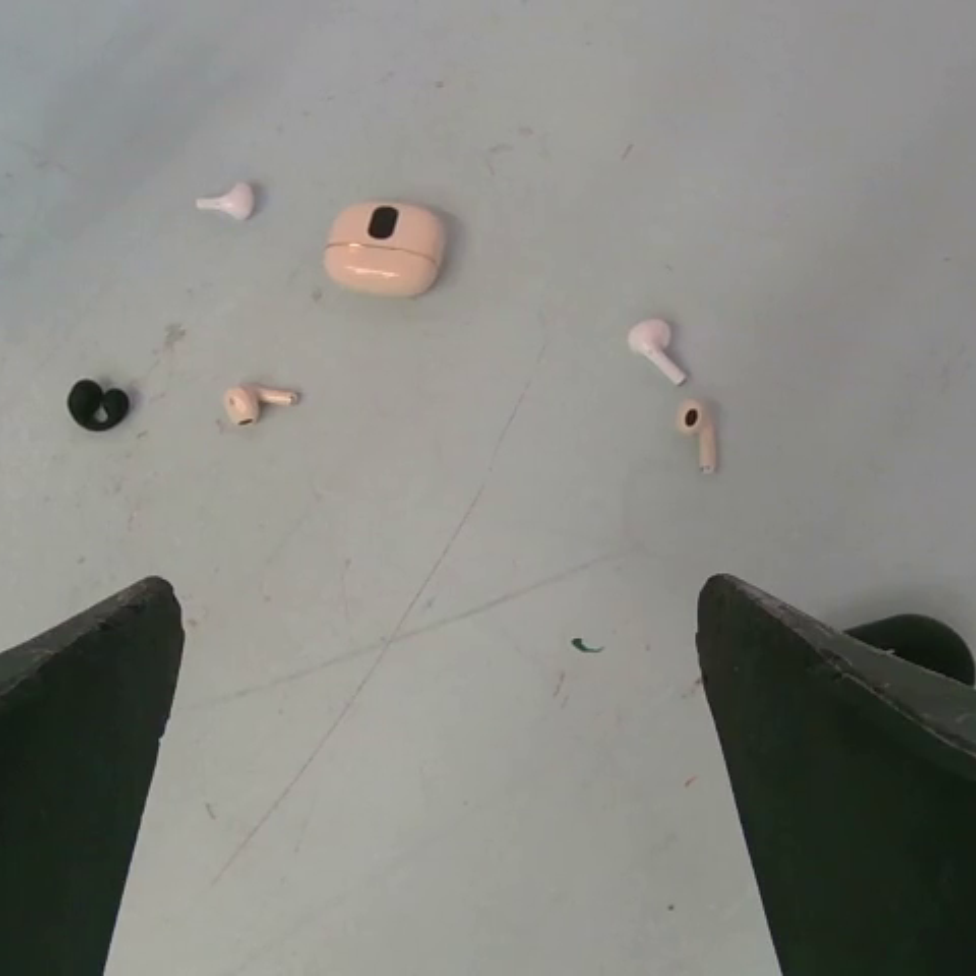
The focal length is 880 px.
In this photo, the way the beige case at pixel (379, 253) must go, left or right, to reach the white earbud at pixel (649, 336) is right.
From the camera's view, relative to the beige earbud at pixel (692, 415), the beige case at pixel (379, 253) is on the left.
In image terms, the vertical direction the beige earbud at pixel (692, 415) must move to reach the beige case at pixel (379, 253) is up.
